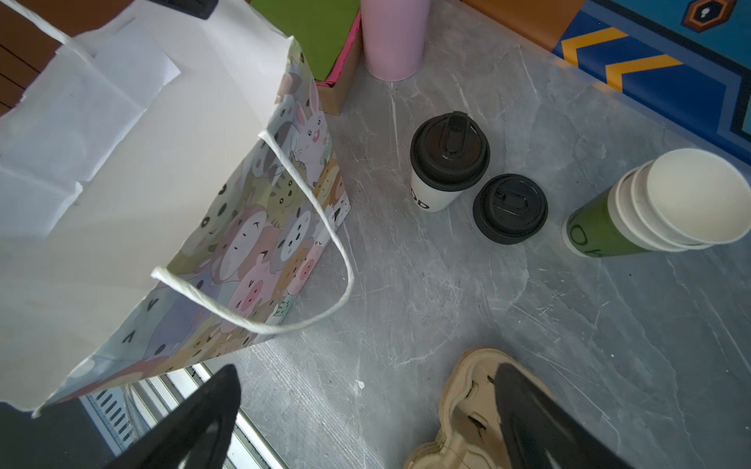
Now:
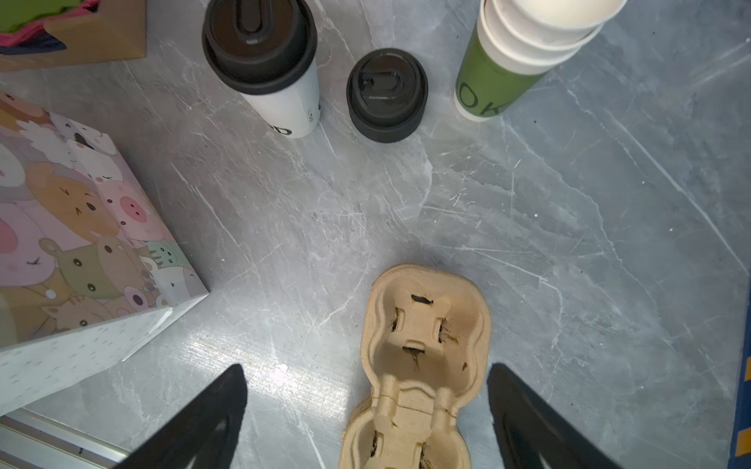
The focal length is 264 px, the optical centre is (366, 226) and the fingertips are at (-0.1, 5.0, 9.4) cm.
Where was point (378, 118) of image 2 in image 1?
[500, 225]
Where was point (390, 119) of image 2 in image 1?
[510, 229]
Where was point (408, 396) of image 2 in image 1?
[472, 459]
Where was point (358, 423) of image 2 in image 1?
[426, 460]
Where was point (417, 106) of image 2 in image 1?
[535, 228]
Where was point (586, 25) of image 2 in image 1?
[700, 240]
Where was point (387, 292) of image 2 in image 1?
[476, 365]
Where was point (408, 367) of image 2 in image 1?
[474, 434]
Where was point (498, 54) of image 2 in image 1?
[622, 224]
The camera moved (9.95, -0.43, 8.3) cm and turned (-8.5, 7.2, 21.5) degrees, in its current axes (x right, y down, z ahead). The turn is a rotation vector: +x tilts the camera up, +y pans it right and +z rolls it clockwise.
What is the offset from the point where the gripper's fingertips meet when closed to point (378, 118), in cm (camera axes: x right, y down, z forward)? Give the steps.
Match in image 1: (500, 225)
Lens distortion: small
Without the rotation = (500, 225) rotated by (8.5, -7.2, -21.5) degrees = (448, 145)
Shift in x = 448 - 378 = 70 px
Pixels from centre = 448 - 366 = 82 px
Depth = (focal length · move right - pixels from centre · move ahead) / shift = (264 · 9.95 - 82 · 8.3) / 70 = (2626.8 - 680.6) / 70 = 1946.2 / 70 = 27.8 cm
Right of the camera ≈ 1.2 cm
Down from the camera ≈ -10.7 cm
Offset = (right, down, depth) - fingertips = (1.2, -10.7, 27.8) - (-0.1, 5.0, 9.4) = (1.3, -15.7, 18.4) cm
Between the fingers? no
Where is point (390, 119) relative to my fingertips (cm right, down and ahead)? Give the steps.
Match in image 1: (510, 229)
Lens distortion: small
Without the rotation = (510, 229) rotated by (8.5, -7.2, -21.5) degrees = (457, 146)
Shift in x = 457 - 390 = 67 px
Pixels from centre = 457 - 366 = 91 px
Depth = (focal length · move right - pixels from centre · move ahead) / shift = (264 · 9.95 - 91 · 8.3) / 67 = (2626.8 - 755.3) / 67 = 1871.5 / 67 = 27.9 cm
Right of the camera ≈ 2.6 cm
Down from the camera ≈ -10.6 cm
Offset = (right, down, depth) - fingertips = (2.6, -10.6, 27.9) - (-0.1, 5.0, 9.4) = (2.7, -15.6, 18.5) cm
Between the fingers? no
